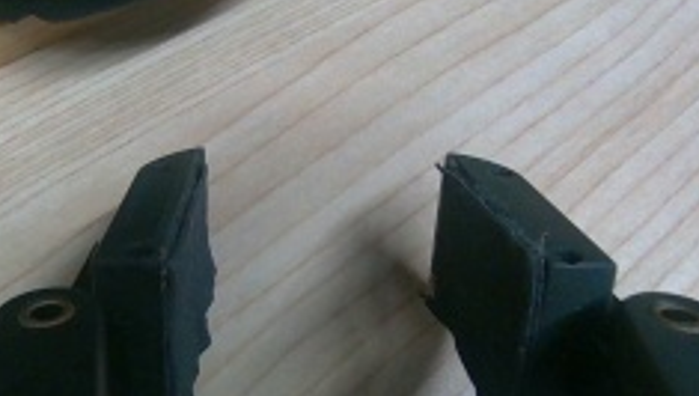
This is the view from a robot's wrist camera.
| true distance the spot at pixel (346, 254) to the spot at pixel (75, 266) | 4.6 cm. |
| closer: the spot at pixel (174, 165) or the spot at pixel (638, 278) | The spot at pixel (174, 165). |
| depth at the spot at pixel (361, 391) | 10.3 cm. |
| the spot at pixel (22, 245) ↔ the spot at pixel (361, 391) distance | 6.2 cm. |
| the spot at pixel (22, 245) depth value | 10.4 cm. |
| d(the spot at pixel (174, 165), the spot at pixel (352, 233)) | 3.9 cm. |
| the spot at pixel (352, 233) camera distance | 11.6 cm. |
